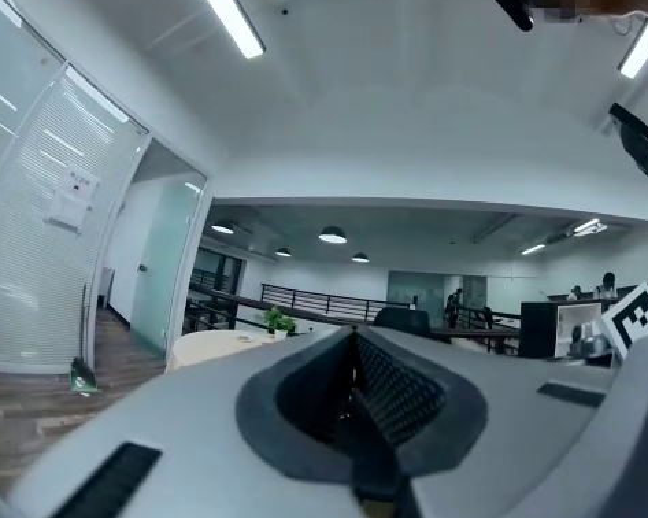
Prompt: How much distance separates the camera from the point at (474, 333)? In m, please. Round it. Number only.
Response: 1.8

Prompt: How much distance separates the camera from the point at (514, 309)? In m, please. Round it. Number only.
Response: 5.7

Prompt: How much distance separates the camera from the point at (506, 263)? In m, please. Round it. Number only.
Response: 5.9

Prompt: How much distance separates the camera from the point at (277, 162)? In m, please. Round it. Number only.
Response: 2.4

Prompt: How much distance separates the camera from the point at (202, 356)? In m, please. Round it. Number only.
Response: 1.1

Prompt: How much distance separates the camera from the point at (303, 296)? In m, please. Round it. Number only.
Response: 8.5

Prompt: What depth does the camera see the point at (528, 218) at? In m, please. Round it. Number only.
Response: 4.0

